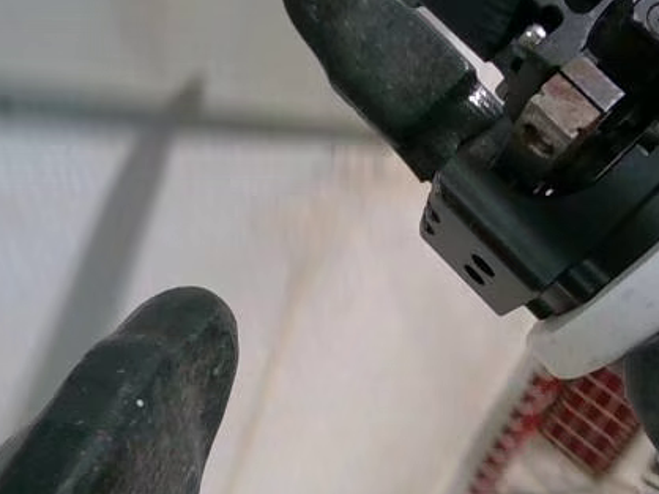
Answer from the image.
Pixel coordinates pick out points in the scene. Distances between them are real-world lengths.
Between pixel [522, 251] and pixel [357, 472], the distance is 11.8 inches.
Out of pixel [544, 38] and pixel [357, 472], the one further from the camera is pixel [357, 472].
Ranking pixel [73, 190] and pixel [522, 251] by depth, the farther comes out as pixel [73, 190].
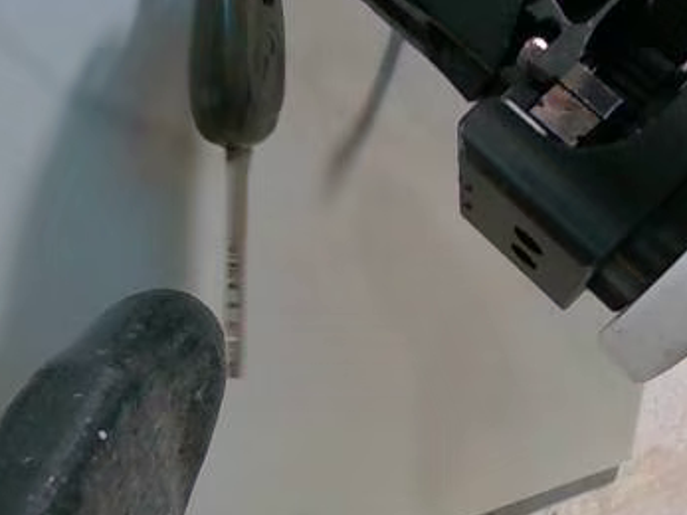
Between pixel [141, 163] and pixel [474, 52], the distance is 2.9 inches.
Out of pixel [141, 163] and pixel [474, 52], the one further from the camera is pixel [141, 163].
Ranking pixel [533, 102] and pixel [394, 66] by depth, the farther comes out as pixel [394, 66].
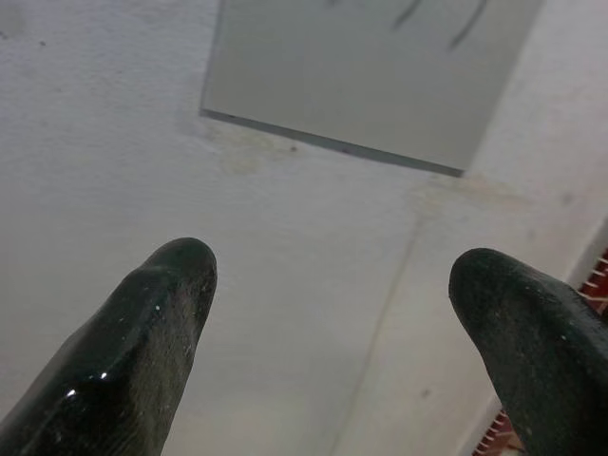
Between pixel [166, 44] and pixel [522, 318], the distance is 12.9 inches.
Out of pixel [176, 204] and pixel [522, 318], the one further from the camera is pixel [176, 204].
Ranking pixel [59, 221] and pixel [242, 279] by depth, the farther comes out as pixel [242, 279].
